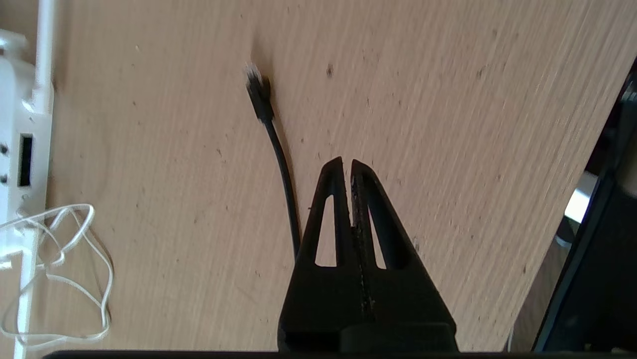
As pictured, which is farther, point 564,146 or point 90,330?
point 90,330

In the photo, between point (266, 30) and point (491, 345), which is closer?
point (491, 345)

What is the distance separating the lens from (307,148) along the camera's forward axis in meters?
0.237

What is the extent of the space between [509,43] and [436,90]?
4.6 cm

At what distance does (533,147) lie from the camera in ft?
0.602

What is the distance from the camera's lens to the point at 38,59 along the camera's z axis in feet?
1.041

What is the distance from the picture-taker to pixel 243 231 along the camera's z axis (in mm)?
263

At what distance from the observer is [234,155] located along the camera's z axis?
261mm

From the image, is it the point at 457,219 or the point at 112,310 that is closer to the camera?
the point at 457,219

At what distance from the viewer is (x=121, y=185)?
0.313 meters

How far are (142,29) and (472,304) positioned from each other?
0.344m

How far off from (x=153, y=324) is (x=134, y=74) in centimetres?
23.6

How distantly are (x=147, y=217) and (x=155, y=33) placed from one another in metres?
0.166

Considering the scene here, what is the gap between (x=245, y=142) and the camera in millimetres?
257

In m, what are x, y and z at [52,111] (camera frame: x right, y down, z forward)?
(-0.279, -0.074, 0.336)

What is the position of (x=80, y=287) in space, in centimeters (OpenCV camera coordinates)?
(-25.7, 11.2, 34.5)

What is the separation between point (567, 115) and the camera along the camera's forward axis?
17.7 cm

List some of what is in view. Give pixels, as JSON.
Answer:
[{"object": "ethernet cable", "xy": [279, 149]}]
